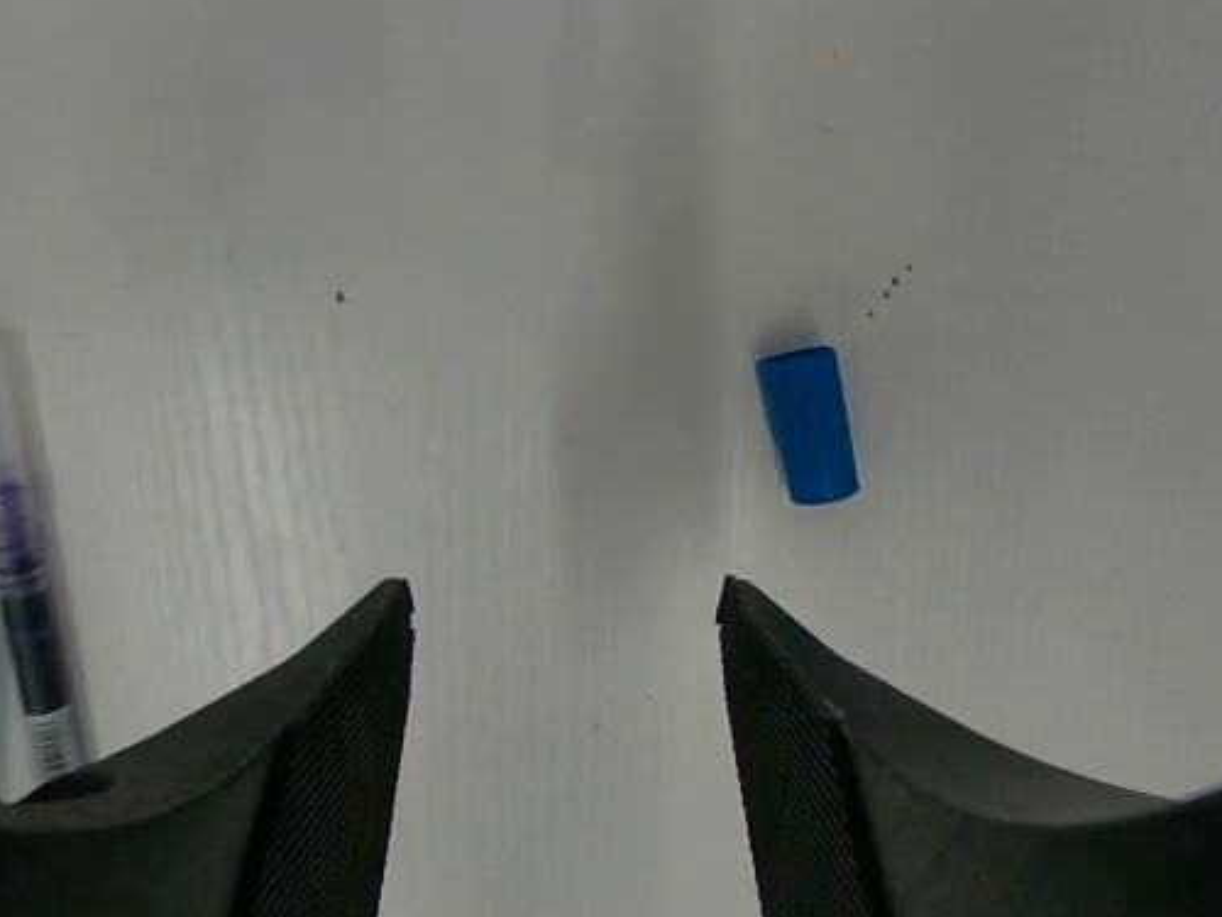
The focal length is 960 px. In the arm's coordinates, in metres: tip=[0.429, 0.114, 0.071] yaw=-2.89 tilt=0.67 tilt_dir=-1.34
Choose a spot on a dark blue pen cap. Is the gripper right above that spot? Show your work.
Dark blue pen cap: at (800, 382)
Spot straight below the gripper: (561, 507)
Gap right in the image ≈ 0.050 m
Gap up in the image ≈ 0.029 m
Image right, in the arm's axes = (cos(yaw), sin(yaw)) = (cos(-2.89), sin(-2.89)) = (-0.969, -0.249)
Image up, in the arm's axes = (-sin(yaw), cos(yaw)) = (0.249, -0.969)
Move = gap right × image right + gap up × image up = 0.050 × (-0.969, -0.249) + 0.029 × (0.249, -0.969) = (-0.041, -0.041) m
Target = tip + move = (0.429, 0.114) + (-0.041, -0.041) = (0.388, 0.073) m
Length of the move = √((-0.041)² + (-0.041)²) = 0.058 m
Lined up (within 0.02 m)? 0.058 ≥ 0.02, so no
